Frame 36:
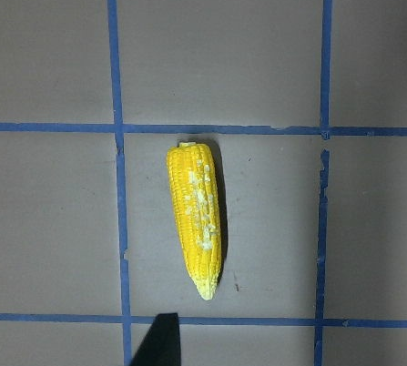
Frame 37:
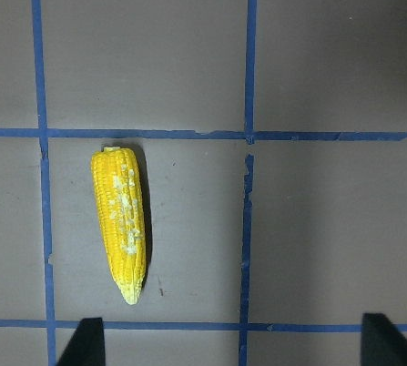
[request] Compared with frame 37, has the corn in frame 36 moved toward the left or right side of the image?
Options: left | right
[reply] right
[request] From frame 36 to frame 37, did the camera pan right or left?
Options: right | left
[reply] right
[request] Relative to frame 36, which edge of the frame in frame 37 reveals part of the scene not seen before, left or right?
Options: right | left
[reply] right
